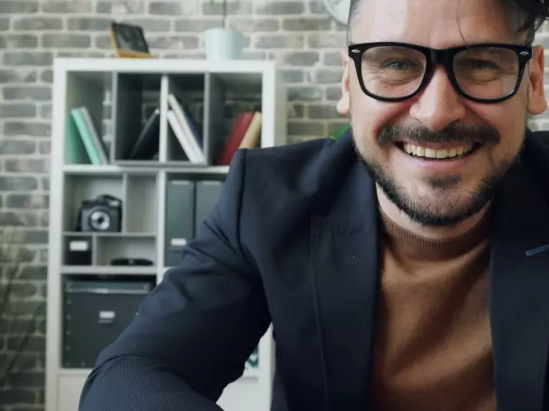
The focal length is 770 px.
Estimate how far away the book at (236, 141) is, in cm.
319.3
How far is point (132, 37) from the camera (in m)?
3.279
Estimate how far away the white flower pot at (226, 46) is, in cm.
319.7
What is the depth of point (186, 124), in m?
3.141
